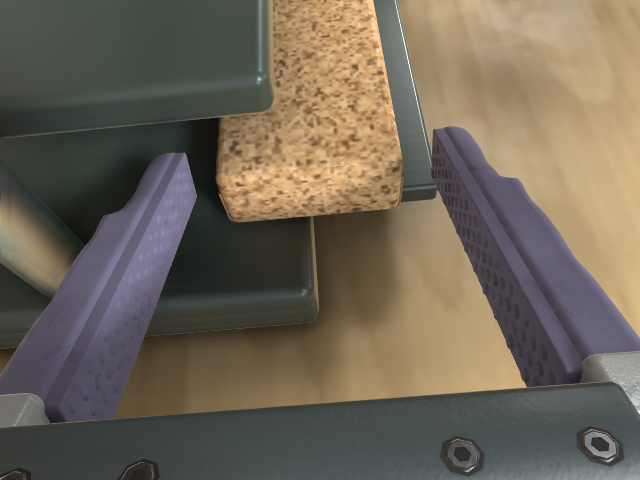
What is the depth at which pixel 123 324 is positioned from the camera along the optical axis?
10.6cm

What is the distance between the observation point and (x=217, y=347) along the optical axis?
0.639 feet

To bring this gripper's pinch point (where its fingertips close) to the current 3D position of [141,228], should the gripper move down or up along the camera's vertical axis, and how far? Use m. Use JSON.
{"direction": "down", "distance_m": 0.023}

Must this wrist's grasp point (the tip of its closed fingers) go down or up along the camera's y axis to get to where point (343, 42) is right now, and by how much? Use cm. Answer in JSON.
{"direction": "up", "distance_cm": 5.0}

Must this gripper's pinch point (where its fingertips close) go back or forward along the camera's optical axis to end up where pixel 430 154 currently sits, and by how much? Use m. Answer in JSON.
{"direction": "forward", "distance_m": 0.031}

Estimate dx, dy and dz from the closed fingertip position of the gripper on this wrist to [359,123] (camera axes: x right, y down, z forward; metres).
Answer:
(0.016, -0.014, 0.003)

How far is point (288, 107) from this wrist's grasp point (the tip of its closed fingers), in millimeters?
24

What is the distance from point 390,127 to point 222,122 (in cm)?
5.8

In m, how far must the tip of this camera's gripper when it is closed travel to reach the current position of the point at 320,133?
0.01

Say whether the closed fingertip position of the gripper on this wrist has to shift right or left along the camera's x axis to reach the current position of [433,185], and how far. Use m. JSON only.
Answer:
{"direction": "right", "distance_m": 0.046}

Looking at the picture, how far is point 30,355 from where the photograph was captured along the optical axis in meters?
0.09

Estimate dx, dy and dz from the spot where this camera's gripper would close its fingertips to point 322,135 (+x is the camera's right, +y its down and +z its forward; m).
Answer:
(0.004, -0.010, 0.001)

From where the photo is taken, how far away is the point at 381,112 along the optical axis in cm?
17.1

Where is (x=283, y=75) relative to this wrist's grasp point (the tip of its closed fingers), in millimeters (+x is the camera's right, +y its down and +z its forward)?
(-10, -35, 17)

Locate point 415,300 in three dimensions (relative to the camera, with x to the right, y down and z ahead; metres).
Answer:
(0.038, 0.024, 0.199)

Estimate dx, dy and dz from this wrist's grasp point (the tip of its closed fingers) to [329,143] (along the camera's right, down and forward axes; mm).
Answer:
(6, -7, -1)

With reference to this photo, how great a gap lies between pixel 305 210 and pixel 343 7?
87 millimetres

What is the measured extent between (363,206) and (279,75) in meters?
0.06

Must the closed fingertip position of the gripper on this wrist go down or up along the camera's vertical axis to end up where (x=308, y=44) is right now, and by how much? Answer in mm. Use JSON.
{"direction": "up", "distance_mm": 49}

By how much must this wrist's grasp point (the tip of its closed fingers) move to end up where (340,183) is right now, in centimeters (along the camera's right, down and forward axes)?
(1.0, 0.7, 0.0)
